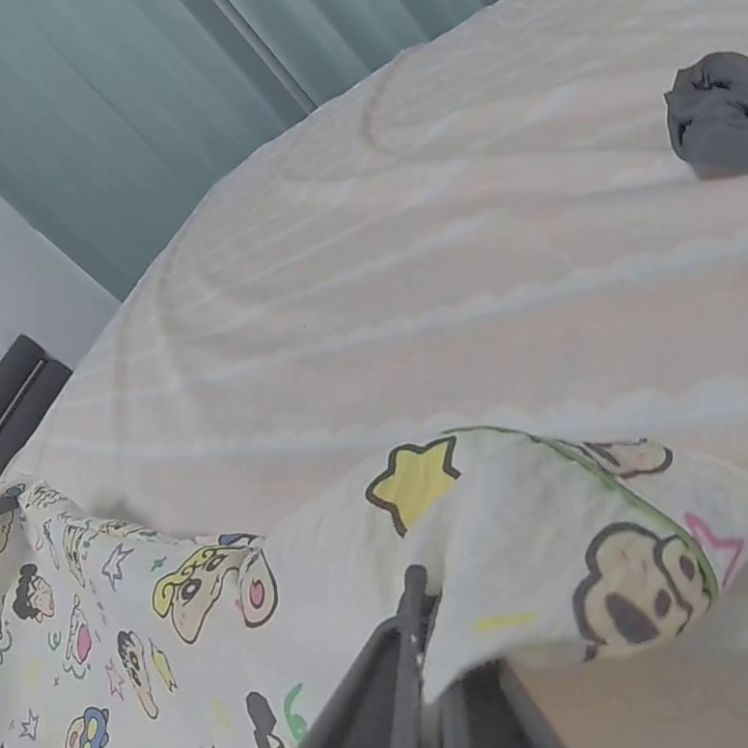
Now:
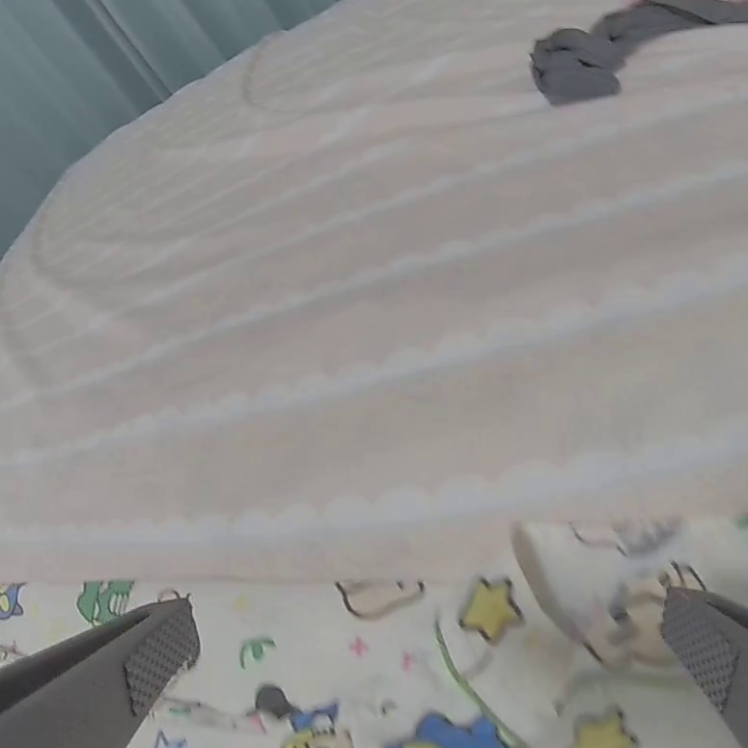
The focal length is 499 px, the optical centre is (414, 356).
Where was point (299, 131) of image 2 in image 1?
[394, 181]
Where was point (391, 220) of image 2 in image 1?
[446, 346]
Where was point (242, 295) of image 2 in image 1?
[279, 408]
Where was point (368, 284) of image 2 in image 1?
[392, 448]
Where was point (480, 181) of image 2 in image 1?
[569, 304]
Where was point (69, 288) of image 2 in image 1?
[170, 330]
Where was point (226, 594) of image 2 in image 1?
out of view
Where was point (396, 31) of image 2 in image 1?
[524, 49]
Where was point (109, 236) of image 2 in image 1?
[214, 278]
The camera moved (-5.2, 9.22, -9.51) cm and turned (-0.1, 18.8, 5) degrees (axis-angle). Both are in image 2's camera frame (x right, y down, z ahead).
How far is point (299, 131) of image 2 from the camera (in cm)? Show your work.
Same point in image 1: (394, 181)
Lens distortion: too large to triangulate
Estimated depth ~ 52.2 cm
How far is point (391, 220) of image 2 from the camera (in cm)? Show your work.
Same point in image 1: (446, 346)
Lens distortion: small
Without the rotation = (446, 346) rotated by (0.1, -18.8, -5) degrees = (278, 349)
Parallax in y = 349 - 220 = 129 px
Pixels from centre = 349 - 356 = -7 px
Depth = (focal length * move down - pixels from centre * move ahead) / parallax = (499 * 9.22 - (-7) * (-9.51)) / 129 = (4600.78 - 66.57) / 129 = 4534.21 / 129 = 35.1 cm
